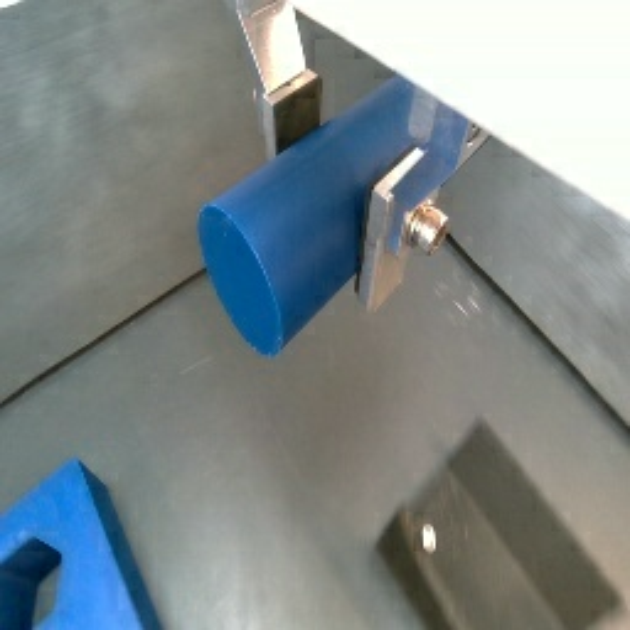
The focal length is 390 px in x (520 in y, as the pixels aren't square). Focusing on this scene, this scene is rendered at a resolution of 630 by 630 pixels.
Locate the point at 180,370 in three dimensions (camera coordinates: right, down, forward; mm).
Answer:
(-115, 36, 349)

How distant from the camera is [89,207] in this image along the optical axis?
0.338m

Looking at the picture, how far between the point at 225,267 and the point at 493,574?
270 mm

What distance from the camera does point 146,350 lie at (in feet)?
1.169

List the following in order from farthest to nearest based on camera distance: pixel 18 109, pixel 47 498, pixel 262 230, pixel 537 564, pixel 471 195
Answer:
pixel 471 195, pixel 18 109, pixel 537 564, pixel 47 498, pixel 262 230

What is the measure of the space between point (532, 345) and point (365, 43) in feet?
1.176

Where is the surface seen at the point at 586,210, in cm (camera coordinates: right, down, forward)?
(25.7, -7.4, 35.1)

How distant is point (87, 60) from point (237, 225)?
0.311 m

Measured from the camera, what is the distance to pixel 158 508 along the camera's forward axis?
0.974 ft

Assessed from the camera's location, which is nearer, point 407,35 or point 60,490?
point 407,35

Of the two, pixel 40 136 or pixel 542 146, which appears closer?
pixel 542 146

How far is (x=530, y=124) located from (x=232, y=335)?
322mm

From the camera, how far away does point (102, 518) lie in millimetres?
254

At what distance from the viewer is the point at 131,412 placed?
330 mm

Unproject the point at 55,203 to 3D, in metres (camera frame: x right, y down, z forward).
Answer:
(-0.215, -0.074, 0.326)

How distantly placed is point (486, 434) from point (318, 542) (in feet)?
0.465

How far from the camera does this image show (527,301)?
0.375 m

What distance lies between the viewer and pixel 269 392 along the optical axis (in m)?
0.342

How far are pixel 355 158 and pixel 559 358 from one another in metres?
0.337

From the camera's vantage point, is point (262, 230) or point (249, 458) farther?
point (249, 458)

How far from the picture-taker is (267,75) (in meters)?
0.127

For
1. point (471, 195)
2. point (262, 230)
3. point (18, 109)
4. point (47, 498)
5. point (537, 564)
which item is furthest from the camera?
point (471, 195)

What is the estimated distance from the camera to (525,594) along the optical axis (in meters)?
0.272
